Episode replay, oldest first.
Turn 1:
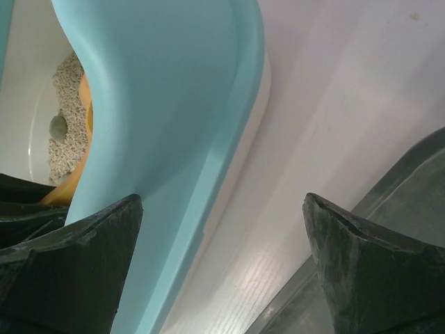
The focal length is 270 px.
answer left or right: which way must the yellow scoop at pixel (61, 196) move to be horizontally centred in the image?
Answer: right
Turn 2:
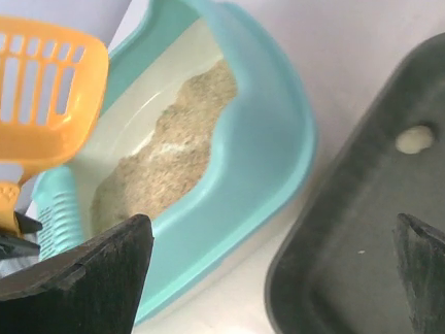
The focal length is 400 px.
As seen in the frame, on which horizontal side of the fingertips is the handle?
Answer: left
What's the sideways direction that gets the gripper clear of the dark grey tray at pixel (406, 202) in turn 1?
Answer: left
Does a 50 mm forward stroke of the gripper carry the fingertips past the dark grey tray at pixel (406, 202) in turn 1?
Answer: yes
